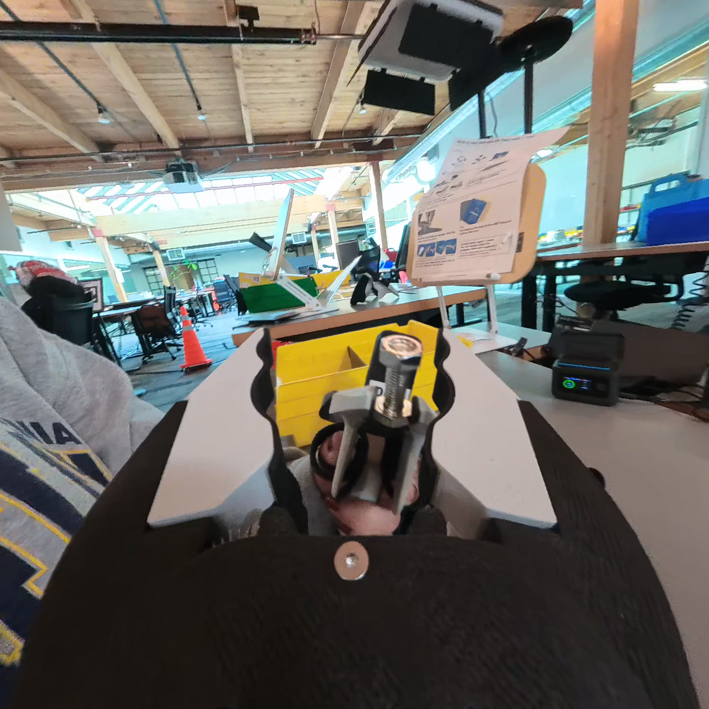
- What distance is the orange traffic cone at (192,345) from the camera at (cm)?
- It's 346.5 cm away.
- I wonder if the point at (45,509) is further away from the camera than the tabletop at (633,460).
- Nope.
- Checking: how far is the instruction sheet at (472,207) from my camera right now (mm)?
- Around 683 mm.
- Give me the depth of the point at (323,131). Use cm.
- The point at (323,131) sits about 493.3 cm away.
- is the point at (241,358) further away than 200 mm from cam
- Nope.
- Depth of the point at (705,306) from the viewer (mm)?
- Close to 2698 mm.
